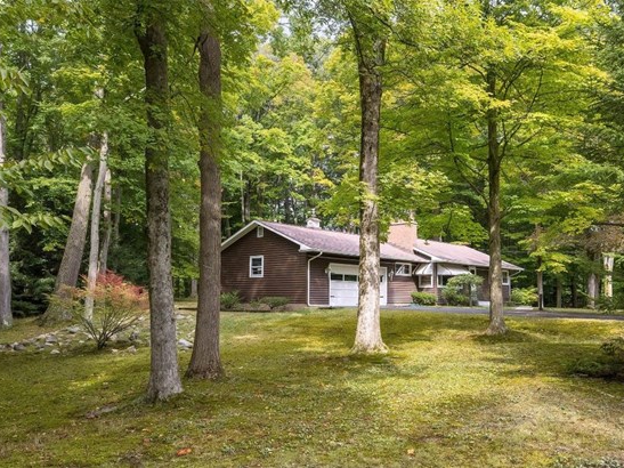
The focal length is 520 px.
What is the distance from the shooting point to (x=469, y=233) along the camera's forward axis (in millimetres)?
17568

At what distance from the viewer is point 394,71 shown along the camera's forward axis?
11.3 m

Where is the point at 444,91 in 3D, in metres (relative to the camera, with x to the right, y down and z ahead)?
(2.92, -3.13, 11.40)

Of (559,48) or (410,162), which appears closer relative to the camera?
(559,48)

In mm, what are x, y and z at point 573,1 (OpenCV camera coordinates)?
(6647, -5908, 13170)

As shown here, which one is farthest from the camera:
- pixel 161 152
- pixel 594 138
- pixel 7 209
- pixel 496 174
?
pixel 496 174

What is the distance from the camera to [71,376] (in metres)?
10.0

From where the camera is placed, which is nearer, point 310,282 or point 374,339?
point 374,339

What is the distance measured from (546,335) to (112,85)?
41.0 ft

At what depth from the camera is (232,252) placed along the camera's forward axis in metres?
27.2

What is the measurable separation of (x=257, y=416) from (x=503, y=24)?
12567 mm

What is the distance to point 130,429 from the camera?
5.94 m

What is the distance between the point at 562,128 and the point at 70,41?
34.2ft

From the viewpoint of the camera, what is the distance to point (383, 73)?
37.8 ft

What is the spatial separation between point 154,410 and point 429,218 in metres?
12.0

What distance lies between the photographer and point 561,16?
1260 cm

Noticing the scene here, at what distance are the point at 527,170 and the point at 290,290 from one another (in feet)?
40.9

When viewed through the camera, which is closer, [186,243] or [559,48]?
[559,48]

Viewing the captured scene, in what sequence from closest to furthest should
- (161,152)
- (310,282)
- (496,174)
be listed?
(161,152), (496,174), (310,282)

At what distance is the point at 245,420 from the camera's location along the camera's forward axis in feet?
20.5

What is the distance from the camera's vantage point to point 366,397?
7.51m

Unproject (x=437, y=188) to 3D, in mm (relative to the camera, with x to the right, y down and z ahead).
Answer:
(3335, -1198, 13734)

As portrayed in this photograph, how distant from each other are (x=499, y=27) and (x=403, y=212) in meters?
4.83
